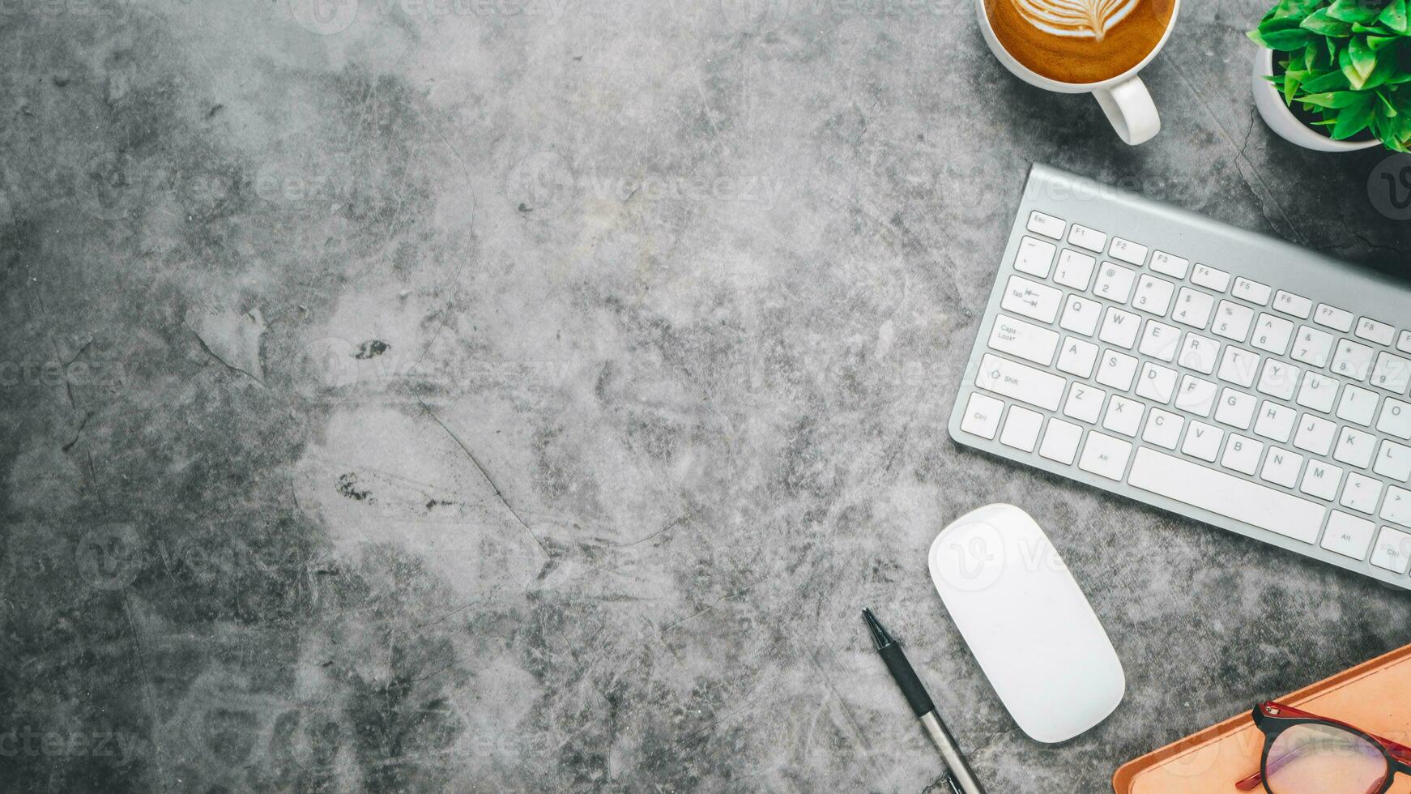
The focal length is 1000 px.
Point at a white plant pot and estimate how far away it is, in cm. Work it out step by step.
Location: (1287, 116)
Endpoints: (1255, 79), (1353, 151)
Size in pixels = sqrt((1353 - 1255)^2 + (151 - 79)^2) = 122 px
True size: about 5.6 cm
Depth = focal length * true size / size in pixels = 1000 * 5.6 / 122 = 45.9 cm
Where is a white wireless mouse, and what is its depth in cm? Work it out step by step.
Location: (1026, 624)
Endpoints: (961, 516), (1088, 728)
Size in pixels = sqrt((1088 - 961)^2 + (728 - 516)^2) = 247 px
True size: about 11.4 cm
Depth = focal length * true size / size in pixels = 1000 * 11.4 / 247 = 46.2 cm
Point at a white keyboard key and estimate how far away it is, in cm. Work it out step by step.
Location: (1226, 495)
Endpoints: (1131, 464), (1321, 527)
Size in pixels = sqrt((1321 - 1131)^2 + (527 - 464)^2) = 200 px
True size: about 9.1 cm
Depth = focal length * true size / size in pixels = 1000 * 9.1 / 200 = 45.5 cm
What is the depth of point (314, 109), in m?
0.486
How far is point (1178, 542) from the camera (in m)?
0.482
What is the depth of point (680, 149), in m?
0.485
